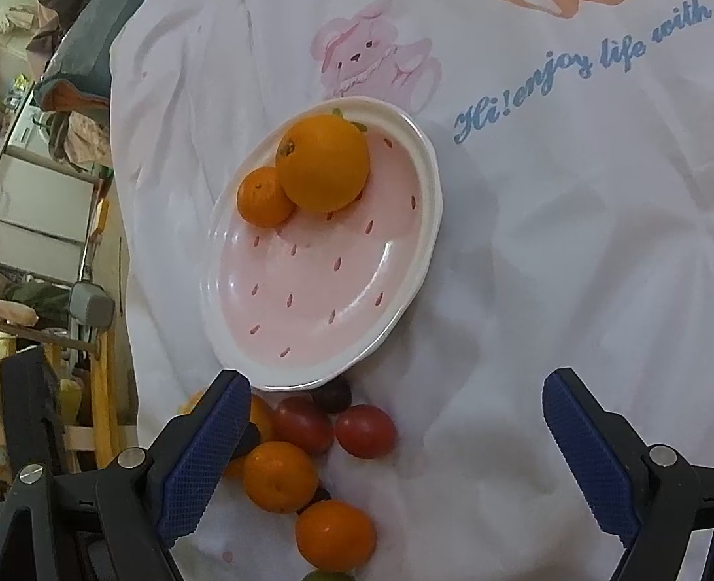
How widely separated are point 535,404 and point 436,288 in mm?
80

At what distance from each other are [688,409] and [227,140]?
389 millimetres

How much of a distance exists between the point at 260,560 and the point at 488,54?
0.357 meters

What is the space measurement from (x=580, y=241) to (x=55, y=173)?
2.903 meters

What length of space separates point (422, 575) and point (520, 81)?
26.6cm

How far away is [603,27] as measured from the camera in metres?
0.163

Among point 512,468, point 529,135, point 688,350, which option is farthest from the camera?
point 529,135

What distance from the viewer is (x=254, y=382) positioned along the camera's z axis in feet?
0.761

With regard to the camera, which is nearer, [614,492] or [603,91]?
[614,492]

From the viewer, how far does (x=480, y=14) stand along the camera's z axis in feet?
0.687

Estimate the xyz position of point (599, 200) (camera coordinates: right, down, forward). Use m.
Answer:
(0.106, -0.039, 0.150)

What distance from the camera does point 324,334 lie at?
0.243 m

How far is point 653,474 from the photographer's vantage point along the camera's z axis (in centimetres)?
6.0

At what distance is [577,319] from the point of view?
0.150 metres

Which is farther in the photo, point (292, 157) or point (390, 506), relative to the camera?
point (292, 157)

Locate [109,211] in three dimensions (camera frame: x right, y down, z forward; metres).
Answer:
(-1.493, -0.439, 2.055)

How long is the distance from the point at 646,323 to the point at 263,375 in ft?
0.674

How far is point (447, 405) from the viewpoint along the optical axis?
0.189m

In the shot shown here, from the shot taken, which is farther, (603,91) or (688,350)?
(603,91)

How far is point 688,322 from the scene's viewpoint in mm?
127

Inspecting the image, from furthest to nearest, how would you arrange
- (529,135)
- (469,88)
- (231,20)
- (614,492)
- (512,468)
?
(231,20)
(469,88)
(529,135)
(512,468)
(614,492)

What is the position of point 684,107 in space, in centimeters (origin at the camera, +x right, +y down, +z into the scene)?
(16.1, -8.9, 13.5)

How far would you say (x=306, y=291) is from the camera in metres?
0.265
